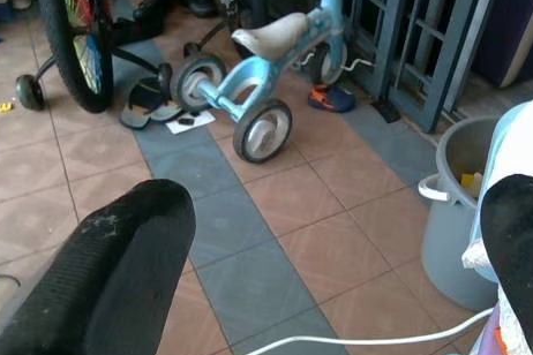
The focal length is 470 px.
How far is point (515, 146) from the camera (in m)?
0.337
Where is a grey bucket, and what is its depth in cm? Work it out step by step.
Position in the image: (465, 143)
Edge pixels: (458, 123), (458, 303)
Size in pixels = 303 - 123 = 180 px
True size ≈ 36.2 cm
Distance from the camera = focal length × true size / size in pixels = 470 × 36.2 / 180 = 94.5 cm
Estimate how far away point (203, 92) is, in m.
1.256
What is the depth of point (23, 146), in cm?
118.9
